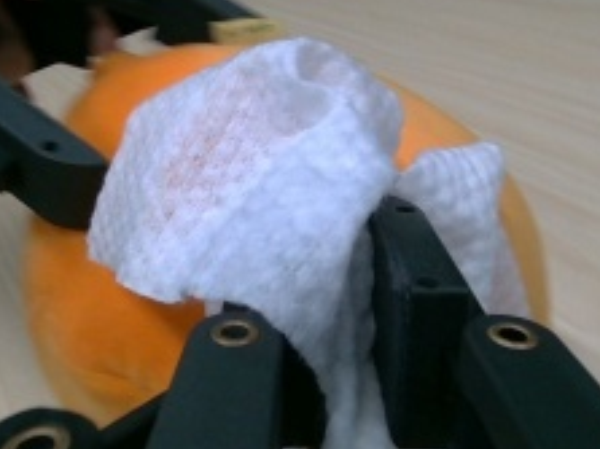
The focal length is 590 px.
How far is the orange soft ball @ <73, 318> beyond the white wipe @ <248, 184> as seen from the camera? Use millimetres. 23 millimetres.
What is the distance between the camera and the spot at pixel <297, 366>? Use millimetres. 80 millimetres.
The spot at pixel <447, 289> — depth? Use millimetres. 72 millimetres.
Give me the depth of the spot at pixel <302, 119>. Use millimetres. 84 millimetres.
